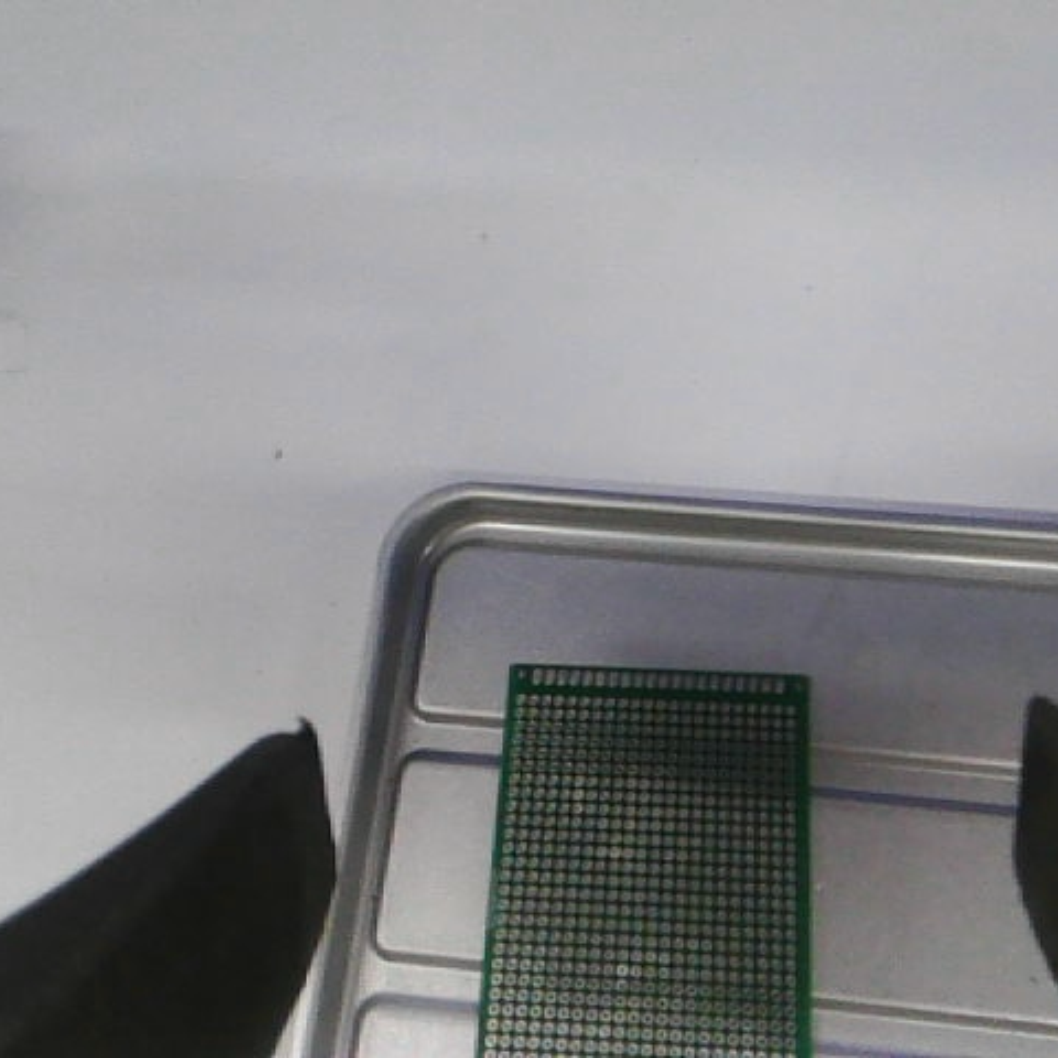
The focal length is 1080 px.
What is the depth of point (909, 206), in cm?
25.5
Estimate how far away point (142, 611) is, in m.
0.231
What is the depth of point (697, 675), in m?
0.217
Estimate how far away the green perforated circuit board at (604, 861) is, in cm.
20.4
